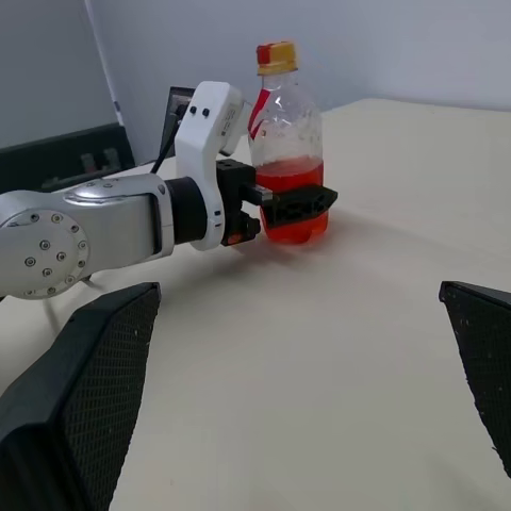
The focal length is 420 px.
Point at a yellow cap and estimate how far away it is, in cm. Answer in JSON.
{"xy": [277, 58], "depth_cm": 33.1}
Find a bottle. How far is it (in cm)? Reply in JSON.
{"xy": [283, 127], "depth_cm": 33.7}
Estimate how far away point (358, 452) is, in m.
0.211
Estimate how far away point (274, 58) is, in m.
0.331
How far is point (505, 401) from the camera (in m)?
0.077
